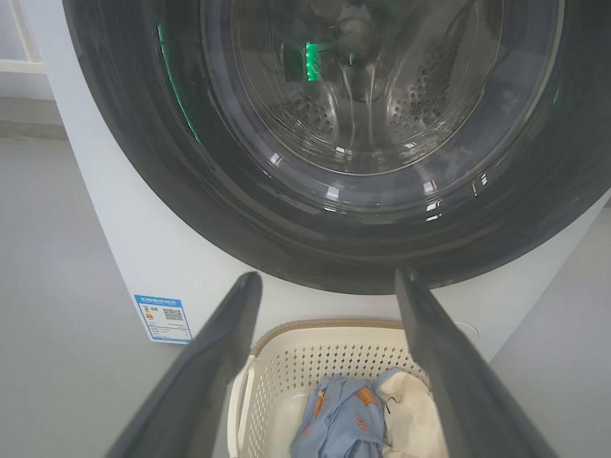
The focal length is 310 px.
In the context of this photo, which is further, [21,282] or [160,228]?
[21,282]

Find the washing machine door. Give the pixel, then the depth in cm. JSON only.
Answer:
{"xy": [140, 159], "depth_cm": 29.2}

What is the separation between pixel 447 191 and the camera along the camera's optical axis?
0.316m

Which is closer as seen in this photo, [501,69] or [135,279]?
[501,69]

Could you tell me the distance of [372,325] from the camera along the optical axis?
1.435ft

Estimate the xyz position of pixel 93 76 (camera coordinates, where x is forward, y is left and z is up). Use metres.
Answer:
(0.253, 0.166, 0.121)

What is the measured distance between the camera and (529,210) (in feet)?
0.920

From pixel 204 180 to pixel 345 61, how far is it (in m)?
0.174

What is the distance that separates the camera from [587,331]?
1.923 ft

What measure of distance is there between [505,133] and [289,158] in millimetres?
214

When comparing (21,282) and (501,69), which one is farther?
(21,282)

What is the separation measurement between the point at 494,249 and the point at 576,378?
42.5 centimetres

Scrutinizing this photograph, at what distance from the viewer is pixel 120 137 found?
0.281 metres

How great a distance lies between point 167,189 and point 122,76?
0.330 feet

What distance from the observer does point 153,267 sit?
41.3 centimetres

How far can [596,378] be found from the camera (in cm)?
50.2

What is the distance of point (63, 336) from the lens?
54.4 centimetres

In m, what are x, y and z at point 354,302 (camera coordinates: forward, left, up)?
(0.434, -0.069, -0.103)
